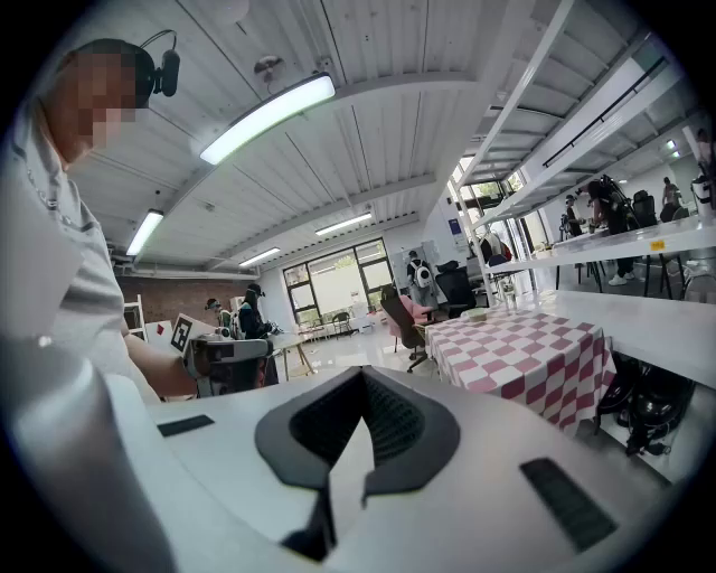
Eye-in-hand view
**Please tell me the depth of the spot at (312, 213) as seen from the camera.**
9.5 feet.

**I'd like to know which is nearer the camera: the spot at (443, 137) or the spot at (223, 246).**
The spot at (443, 137).

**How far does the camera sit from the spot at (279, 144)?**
4.4 feet.

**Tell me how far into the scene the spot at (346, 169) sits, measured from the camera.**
6.8 feet.

